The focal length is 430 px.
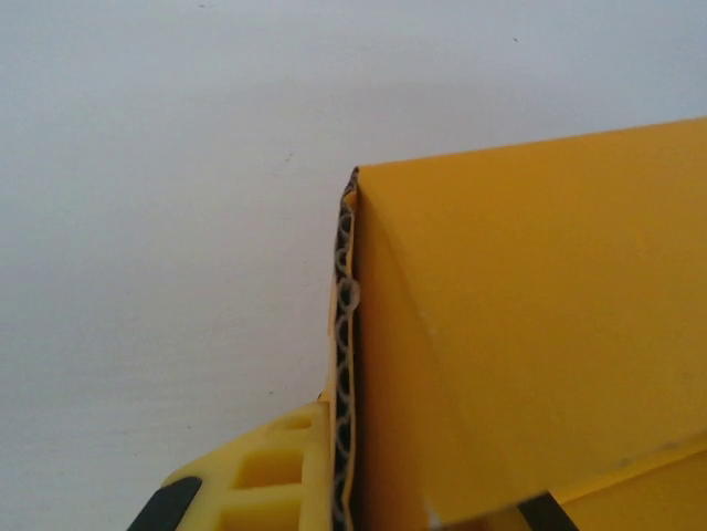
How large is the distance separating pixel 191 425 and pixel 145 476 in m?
0.025

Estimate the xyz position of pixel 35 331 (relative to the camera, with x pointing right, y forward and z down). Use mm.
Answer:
(-134, 183, 28)

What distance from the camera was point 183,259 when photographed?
0.671 ft

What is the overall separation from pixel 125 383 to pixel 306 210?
115 millimetres

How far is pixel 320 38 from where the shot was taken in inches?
10.46

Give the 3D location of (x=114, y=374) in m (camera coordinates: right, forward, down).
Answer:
(-0.100, 0.183, 0.046)

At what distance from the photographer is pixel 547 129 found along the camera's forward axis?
0.900 ft

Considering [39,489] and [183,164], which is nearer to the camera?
[39,489]

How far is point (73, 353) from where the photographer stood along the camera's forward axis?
0.182 m

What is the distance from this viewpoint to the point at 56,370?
17.9 centimetres

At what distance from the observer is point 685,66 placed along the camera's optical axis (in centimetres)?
32.3

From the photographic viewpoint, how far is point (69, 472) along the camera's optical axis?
0.551 ft

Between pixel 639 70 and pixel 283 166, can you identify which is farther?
pixel 639 70

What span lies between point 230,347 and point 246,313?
0.68 inches

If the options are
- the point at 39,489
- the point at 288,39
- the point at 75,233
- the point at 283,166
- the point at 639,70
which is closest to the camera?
the point at 39,489

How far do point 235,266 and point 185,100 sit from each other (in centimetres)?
10.0

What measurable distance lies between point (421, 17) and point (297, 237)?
18.3 cm

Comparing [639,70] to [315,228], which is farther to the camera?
[639,70]

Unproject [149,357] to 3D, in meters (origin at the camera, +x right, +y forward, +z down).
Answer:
(-0.087, 0.187, 0.040)

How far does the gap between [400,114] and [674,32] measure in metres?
0.253

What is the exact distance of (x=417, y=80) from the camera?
26.8 cm

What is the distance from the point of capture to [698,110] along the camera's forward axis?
1.013ft

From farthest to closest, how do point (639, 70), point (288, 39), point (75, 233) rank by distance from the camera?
point (639, 70), point (288, 39), point (75, 233)
